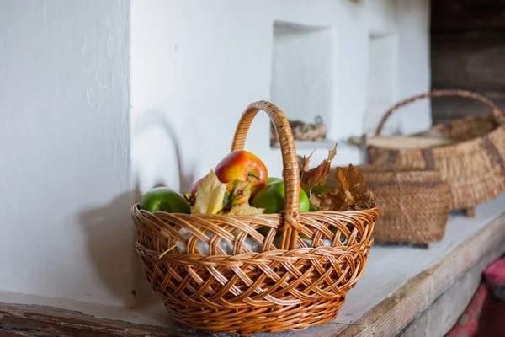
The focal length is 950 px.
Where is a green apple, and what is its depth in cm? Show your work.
Location: (277, 199)
Endpoints: (252, 198), (308, 200)
Span in the image = √((308 − 252)² + (200 − 198)²) = 56 px
Physical span ≈ 7.9 cm
Depth = focal length × physical span / span in the image = 950 × 7.9 / 56 = 134.0 cm
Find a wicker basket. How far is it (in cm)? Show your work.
Location: (407, 203)
Endpoints: (370, 165), (441, 238)
Span in the image = √((441 − 370)² + (238 − 165)²) = 102 px
Physical span ≈ 21.0 cm
Depth = focal length × physical span / span in the image = 950 × 21.0 / 102 = 195.6 cm
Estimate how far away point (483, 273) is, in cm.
222.3
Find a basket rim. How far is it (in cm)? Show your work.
Location: (259, 216)
Endpoints: (131, 211), (379, 209)
Span in the image = √((379 − 131)² + (211 − 209)²) = 248 px
Physical span ≈ 35.4 cm
Depth = focal length × physical span / span in the image = 950 × 35.4 / 248 = 135.6 cm
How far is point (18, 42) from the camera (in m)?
1.571
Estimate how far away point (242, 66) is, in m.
1.768
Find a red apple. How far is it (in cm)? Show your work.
Location: (242, 169)
Endpoints: (219, 163), (268, 176)
Span in the image = √((268 − 219)² + (176 − 163)²) = 51 px
Physical span ≈ 7.4 cm
Depth = focal length × physical span / span in the image = 950 × 7.4 / 51 = 137.8 cm
